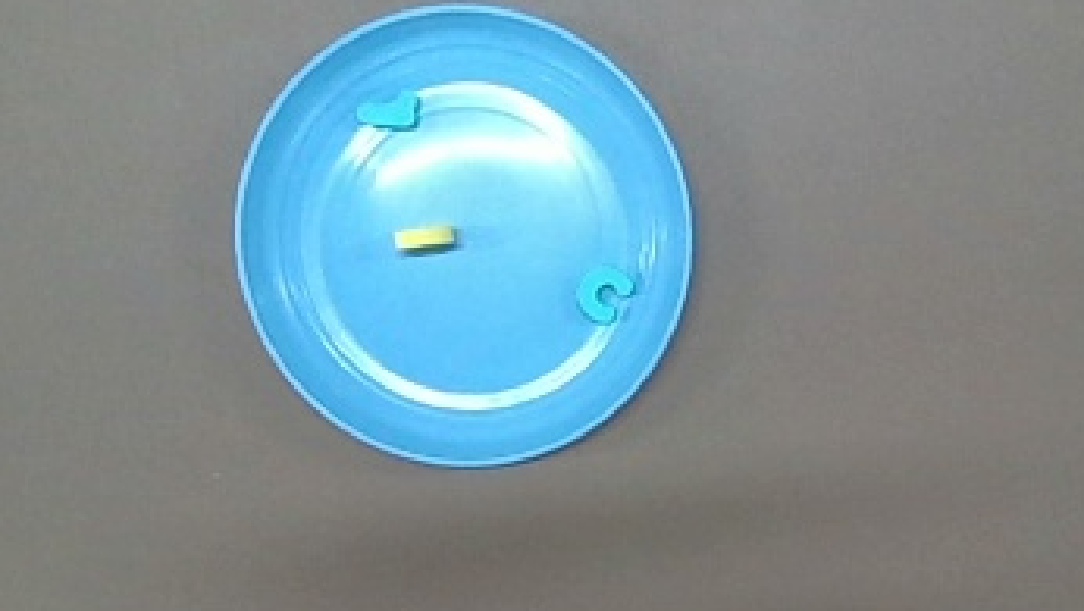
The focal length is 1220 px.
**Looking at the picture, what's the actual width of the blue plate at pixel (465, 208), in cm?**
About 19.6 centimetres, judging by the image.

